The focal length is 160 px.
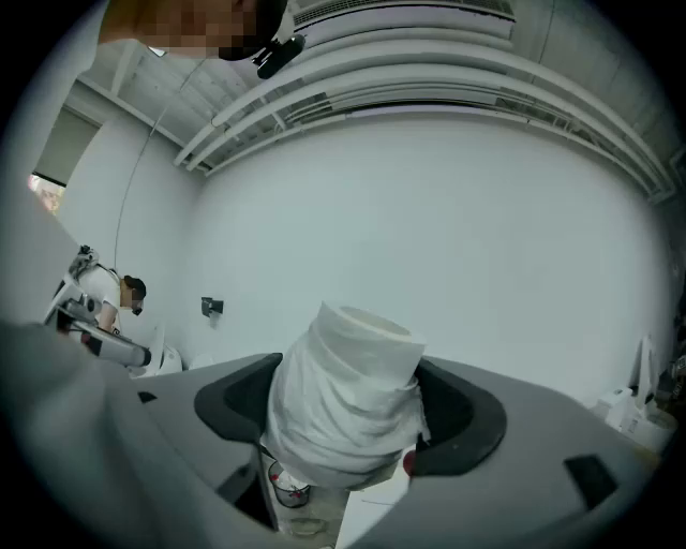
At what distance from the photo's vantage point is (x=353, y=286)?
0.717m

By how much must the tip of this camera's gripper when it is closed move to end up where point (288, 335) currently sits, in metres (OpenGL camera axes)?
(-0.271, -0.261, -0.668)

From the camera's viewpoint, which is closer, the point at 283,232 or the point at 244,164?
the point at 283,232

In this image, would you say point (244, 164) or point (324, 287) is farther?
point (244, 164)

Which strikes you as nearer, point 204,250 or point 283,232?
point 283,232

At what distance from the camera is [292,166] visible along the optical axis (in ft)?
3.215

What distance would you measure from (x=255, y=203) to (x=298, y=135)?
2.151 ft

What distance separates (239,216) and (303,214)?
1.944 feet

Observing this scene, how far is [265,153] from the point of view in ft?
3.701

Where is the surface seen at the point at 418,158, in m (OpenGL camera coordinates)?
(0.400, 0.616, -0.714)

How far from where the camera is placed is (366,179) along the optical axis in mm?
789

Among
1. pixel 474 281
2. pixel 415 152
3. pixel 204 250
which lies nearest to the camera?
pixel 474 281

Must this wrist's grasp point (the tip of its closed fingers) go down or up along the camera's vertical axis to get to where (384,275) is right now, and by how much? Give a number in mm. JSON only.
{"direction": "up", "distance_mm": 46}

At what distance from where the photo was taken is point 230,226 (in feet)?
3.500

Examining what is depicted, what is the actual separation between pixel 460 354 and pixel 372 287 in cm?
47.2

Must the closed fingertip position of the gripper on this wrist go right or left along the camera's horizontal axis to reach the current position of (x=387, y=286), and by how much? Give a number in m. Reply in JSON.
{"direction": "right", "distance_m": 0.194}

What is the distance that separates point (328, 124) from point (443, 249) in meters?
1.195

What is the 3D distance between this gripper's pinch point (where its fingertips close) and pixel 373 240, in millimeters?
662

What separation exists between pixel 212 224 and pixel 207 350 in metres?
1.043

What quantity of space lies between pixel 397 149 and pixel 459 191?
0.420m

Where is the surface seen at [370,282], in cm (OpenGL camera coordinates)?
(11.6, -3.9, -69.7)

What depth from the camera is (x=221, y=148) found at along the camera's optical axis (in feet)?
4.041

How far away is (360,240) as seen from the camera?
2.424ft

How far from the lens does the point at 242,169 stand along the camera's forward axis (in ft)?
3.899

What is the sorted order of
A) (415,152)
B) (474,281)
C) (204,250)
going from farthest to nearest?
(204,250) → (415,152) → (474,281)

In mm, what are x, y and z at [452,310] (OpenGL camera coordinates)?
(445, -151, -580)

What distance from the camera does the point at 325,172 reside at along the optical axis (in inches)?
34.73
